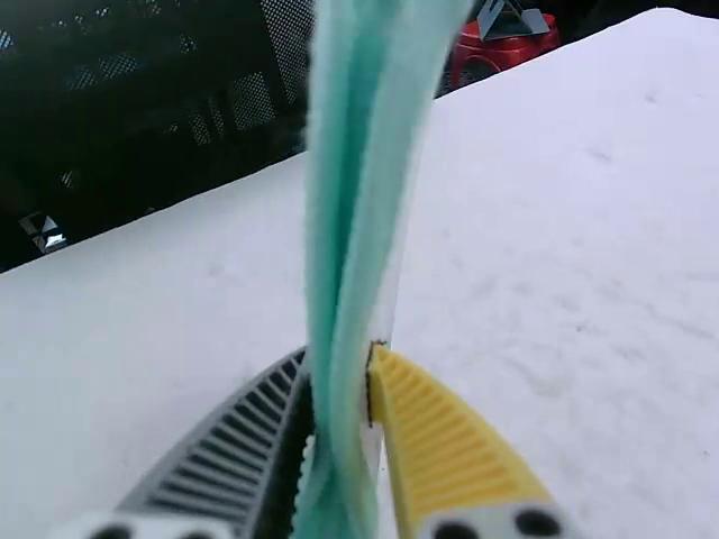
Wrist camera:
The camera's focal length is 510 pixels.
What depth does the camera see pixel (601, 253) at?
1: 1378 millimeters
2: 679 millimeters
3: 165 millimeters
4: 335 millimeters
4

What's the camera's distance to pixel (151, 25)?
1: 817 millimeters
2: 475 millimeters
2

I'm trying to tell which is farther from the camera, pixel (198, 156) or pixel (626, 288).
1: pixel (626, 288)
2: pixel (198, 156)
2

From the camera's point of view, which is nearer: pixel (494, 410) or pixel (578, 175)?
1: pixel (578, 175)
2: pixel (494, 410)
2

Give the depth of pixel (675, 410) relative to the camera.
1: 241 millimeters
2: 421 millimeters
1

